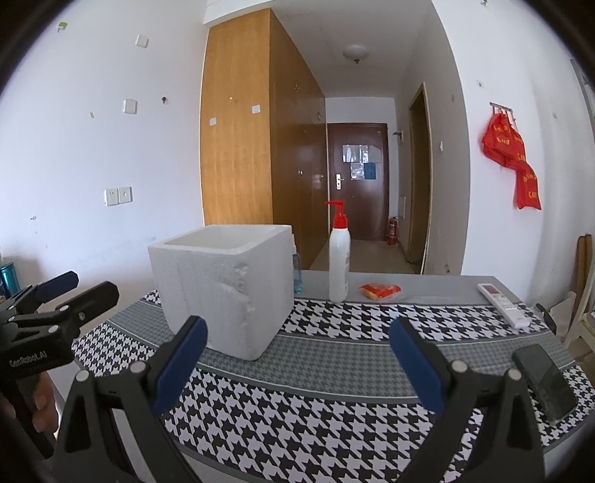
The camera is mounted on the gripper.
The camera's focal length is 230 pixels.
(1) What's the distance to the spot at [373, 255] from the camera position?
A. 10.2 ft
B. 17.8 ft
Solution: A
(2) distance from camera to the spot at [315, 110]?
A. 34.4 ft
B. 17.6 ft
C. 67.2 ft
D. 9.0 ft
Solution: D
(3) is the spot at [113, 232] more distant from the lens than the spot at [316, 104]
A. Yes
B. No
Solution: B
(4) Estimate the camera's range to the spot at [378, 138].
A. 23.9 ft
B. 11.2 ft
Solution: B
(5) dist the spot at [373, 255] to the spot at [316, 104]?
A. 13.2 ft
B. 7.4 ft
Solution: B
(6) What depth would a depth sensor at the camera report for the spot at [202, 192]?
A. 5.4 ft
B. 7.7 ft
Solution: A
(7) In three-dimensional space, how far apart are the spot at [378, 138] and the spot at [370, 70]?
A. 12.6 ft
B. 21.8 ft
C. 4.2 ft
D. 7.3 ft
Solution: C
(8) How far is the spot at [370, 70] from me, looking through this camera?
A. 3.8 ft
B. 7.6 ft
C. 1.9 ft
Solution: B
